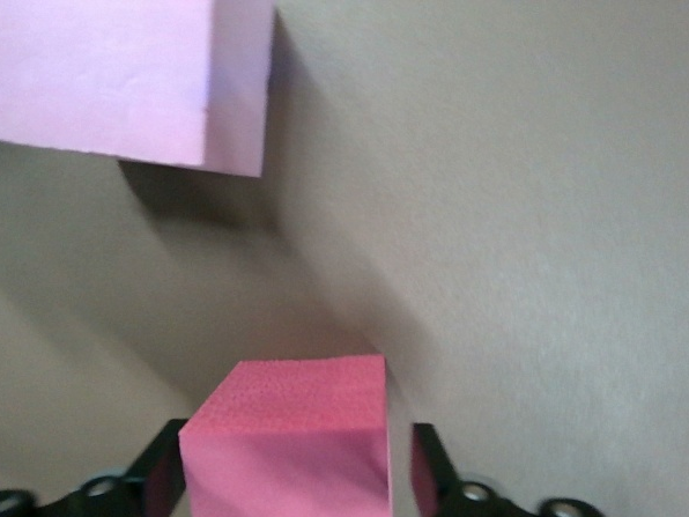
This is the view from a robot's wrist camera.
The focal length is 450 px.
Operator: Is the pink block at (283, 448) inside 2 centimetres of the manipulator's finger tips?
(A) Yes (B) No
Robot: B
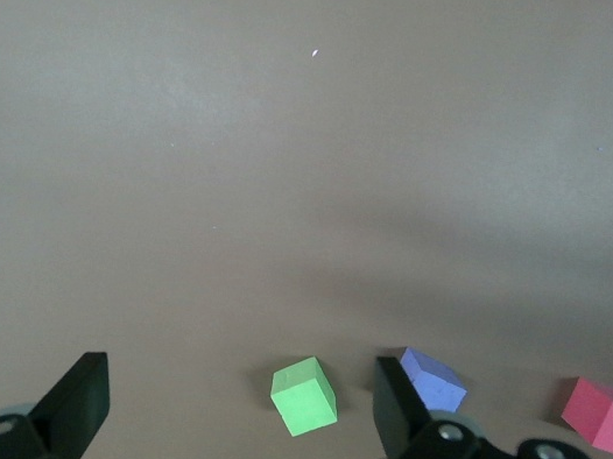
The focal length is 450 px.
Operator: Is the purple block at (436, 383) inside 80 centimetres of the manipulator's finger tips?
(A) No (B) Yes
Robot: B
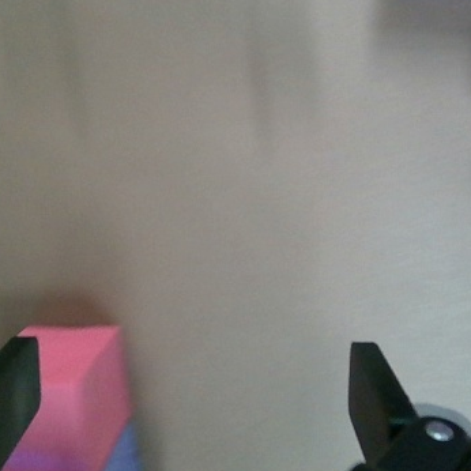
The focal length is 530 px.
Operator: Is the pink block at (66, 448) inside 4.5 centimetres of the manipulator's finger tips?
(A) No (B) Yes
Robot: A
